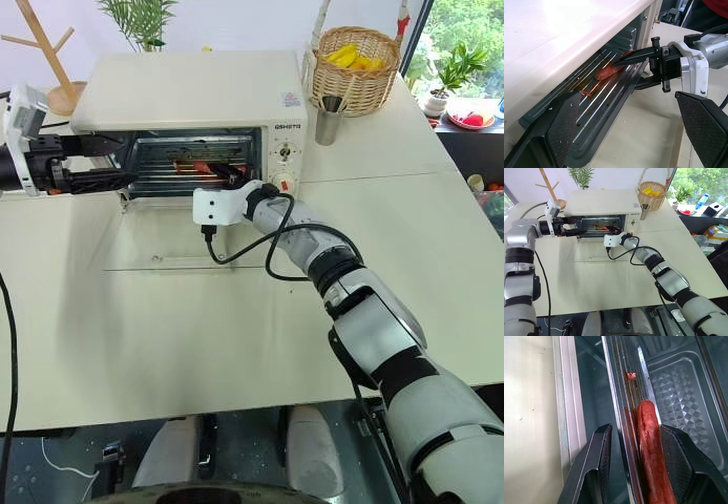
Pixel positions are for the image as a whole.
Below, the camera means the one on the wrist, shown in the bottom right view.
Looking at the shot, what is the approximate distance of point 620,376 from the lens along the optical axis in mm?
114

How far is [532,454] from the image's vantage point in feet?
0.349

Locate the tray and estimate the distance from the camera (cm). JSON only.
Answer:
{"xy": [623, 402], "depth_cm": 10.2}

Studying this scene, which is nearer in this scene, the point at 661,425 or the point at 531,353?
the point at 661,425

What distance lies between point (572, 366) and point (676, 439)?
96mm

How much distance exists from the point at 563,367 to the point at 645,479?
0.333 feet

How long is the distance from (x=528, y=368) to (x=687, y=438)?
14.4 centimetres

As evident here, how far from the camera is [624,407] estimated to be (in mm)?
102

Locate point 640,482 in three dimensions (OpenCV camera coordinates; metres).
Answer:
(0.016, 0.041, 0.089)

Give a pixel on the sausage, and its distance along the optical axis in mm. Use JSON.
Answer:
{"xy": [652, 451], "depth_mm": 95}

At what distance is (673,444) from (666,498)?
0.035 m

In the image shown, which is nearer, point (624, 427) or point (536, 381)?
point (624, 427)

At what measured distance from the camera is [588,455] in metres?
0.067

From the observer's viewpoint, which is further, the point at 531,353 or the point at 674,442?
the point at 531,353

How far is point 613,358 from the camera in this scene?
0.112 metres

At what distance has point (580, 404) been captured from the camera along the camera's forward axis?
0.340ft

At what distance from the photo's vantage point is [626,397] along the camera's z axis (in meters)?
0.112

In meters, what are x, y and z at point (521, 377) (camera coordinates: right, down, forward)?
(-0.082, -0.038, 0.121)

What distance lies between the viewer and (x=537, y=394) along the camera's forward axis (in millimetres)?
128
